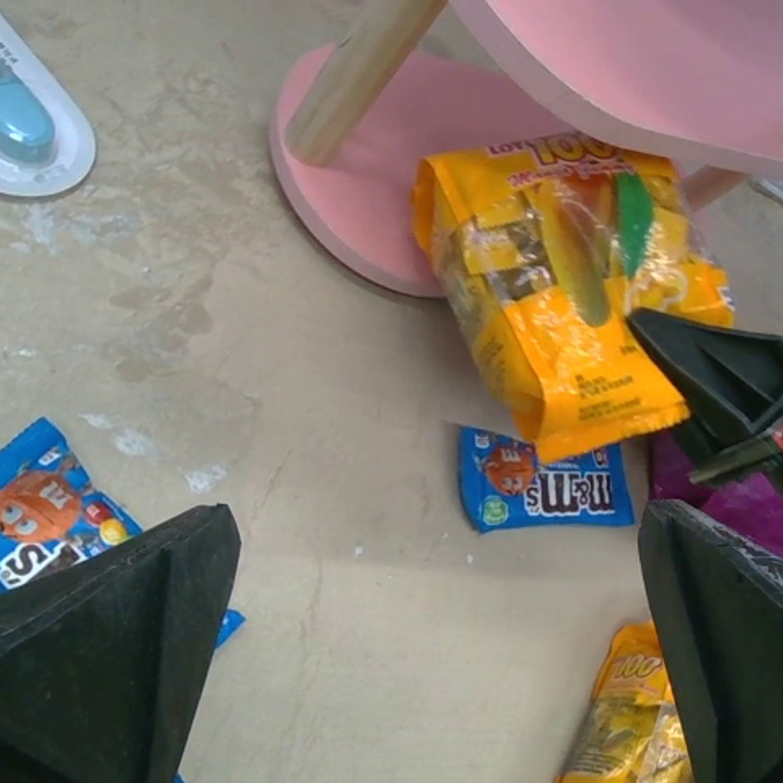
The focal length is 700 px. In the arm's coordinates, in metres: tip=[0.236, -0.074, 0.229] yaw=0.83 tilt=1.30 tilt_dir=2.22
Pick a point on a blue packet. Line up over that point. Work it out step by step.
Blue packet: at (521, 493)
Spot straight below the gripper: (189, 617)
Offset right in the picture: about 0.176 m
Offset up in the picture: about 0.084 m
Picture right, in the arm's axes = (cos(yaw), sin(yaw)) = (cos(0.83), sin(0.83)) = (0.675, 0.738)
Picture up, in the arm's axes = (-sin(yaw), cos(yaw)) = (-0.738, 0.675)
Move = offset right * picture right + offset up * picture up = 0.176 * (0.675, 0.738) + 0.084 * (-0.738, 0.675) = (0.057, 0.187) m
New position = tip + move = (0.236, -0.074) + (0.057, 0.187) = (0.293, 0.113) m
Length of the move = sqrt(0.057^2 + 0.187^2) = 0.195 m
Lined up to begin with (within 0.02 m)? 0.195 >= 0.02, so no
